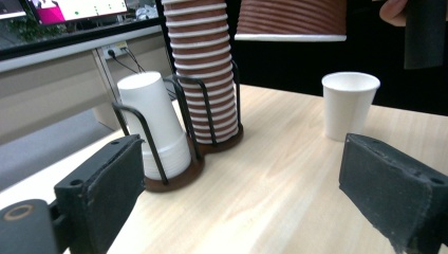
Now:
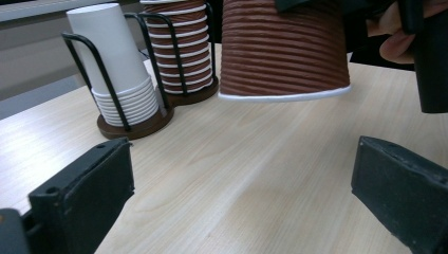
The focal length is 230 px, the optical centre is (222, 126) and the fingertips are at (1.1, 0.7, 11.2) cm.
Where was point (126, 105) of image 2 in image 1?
[164, 160]
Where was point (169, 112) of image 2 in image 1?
[201, 162]
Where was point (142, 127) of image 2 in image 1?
[178, 179]
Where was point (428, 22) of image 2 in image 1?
out of view
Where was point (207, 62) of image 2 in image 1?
[234, 114]
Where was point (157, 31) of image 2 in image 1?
[191, 90]
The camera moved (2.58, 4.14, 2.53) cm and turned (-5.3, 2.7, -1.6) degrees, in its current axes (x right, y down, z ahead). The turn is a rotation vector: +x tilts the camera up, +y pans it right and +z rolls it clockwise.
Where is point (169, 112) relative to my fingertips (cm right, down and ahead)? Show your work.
Same point in image 1: (201, 162)
Lens distortion: small
Without the rotation = (201, 162) rotated by (5.3, -2.7, 1.6) degrees = (190, 140)
Shift in y = 140 - 112 = 28 px
Pixels from centre = 140 - 126 = 14 px
Depth = (focal length * move down - pixels from centre * move ahead) / shift = (230 * 4.14 - 14 * 2.53) / 28 = (952.2 - 35.42) / 28 = 916.78 / 28 = 32.7 cm
Right of the camera = (x - centre x) * depth / focal length = (169 - 222) * 32.7 / 230 = -7.5 cm
Down from the camera = (y - centre y) * depth / focal length = (112 - 126) * 32.7 / 230 = -2.0 cm
Offset = (right, down, depth) - fingertips = (-7.5, -2.0, 32.7) - (1.1, 0.7, 11.2) = (-8.6, -2.7, 21.5) cm
Is that point where the fingertips would close? no
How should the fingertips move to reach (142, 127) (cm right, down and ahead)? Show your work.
Same point in image 1: (178, 179)
Lens distortion: small
Without the rotation = (178, 179) rotated by (5.3, -2.7, 1.6) degrees = (166, 156)
Shift in y = 156 - 127 = 29 px
Pixels from centre = 156 - 126 = 30 px
Depth = (focal length * move down - pixels from centre * move ahead) / shift = (230 * 4.14 - 30 * 2.53) / 29 = (952.2 - 75.9) / 29 = 876.3 / 29 = 30.2 cm
Right of the camera ≈ -10.7 cm
Down from the camera ≈ 0.1 cm
Offset = (right, down, depth) - fingertips = (-10.7, 0.1, 30.2) - (1.1, 0.7, 11.2) = (-11.8, -0.6, 19.0) cm
Is that point where the fingertips would close? no
